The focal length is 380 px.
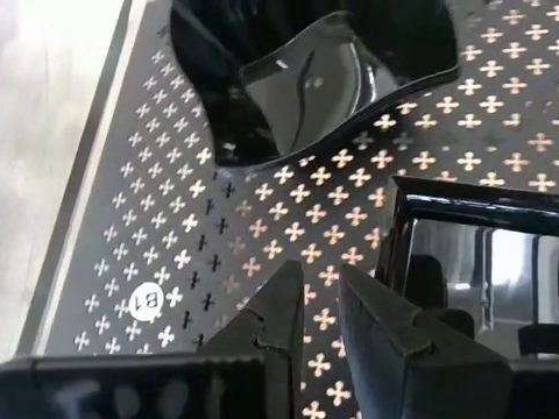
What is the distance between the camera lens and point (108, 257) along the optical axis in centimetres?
17.2

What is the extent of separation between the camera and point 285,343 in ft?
0.204

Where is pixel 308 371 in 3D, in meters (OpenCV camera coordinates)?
(0.010, 0.058, 0.134)

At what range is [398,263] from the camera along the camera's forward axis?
0.424 ft

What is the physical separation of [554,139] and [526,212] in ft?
0.105

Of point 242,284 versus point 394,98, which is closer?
point 394,98

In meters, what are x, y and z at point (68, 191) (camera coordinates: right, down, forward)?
(-0.838, -0.071, 1.511)

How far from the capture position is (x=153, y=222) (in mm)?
171

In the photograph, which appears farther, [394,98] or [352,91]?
[352,91]

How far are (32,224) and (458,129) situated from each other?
1.736m

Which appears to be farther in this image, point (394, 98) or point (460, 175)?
point (460, 175)

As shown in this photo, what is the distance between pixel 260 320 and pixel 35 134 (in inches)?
76.88

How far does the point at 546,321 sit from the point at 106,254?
0.567ft

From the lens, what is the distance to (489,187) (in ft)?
0.430

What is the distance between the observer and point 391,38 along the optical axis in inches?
5.67

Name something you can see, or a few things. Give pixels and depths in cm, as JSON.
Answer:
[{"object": "glossy square mini plate", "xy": [496, 262], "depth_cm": 12.2}, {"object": "wavy-rimmed plate", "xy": [310, 82], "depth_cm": 16.2}]

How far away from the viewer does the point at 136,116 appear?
7.59 inches

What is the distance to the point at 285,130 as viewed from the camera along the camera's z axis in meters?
0.158
